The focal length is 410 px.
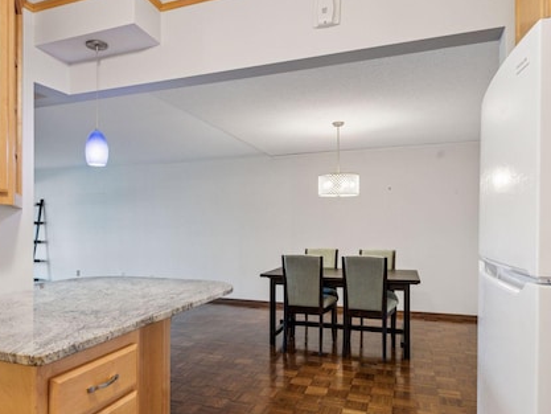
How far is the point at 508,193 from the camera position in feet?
3.47

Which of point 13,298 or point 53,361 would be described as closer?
point 53,361

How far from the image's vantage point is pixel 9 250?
5.61ft

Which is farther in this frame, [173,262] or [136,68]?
[173,262]

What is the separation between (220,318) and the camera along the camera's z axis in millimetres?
5054

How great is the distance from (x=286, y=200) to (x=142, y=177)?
2.41 metres

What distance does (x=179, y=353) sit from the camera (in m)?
3.57

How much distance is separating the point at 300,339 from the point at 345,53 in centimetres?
319

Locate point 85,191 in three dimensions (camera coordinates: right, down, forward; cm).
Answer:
(-328, -27, 686)

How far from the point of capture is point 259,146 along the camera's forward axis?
5.20 metres

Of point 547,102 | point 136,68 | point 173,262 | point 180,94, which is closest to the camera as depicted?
point 547,102

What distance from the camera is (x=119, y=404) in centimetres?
115

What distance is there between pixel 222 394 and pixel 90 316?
5.78 ft

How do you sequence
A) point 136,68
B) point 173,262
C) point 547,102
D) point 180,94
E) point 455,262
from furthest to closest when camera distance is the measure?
point 173,262 → point 455,262 → point 180,94 → point 136,68 → point 547,102

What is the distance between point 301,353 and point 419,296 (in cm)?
226

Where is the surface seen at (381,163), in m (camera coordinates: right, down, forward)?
(1.33, -0.54, 5.52)

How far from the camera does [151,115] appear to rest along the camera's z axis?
384 centimetres

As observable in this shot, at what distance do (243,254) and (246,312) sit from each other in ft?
2.99

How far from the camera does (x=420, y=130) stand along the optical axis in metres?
4.55

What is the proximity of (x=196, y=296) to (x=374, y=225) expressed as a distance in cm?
426

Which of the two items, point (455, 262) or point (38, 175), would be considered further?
point (38, 175)

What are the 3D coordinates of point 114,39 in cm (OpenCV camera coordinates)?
(-75, -77, 190)

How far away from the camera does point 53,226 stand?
23.1 ft
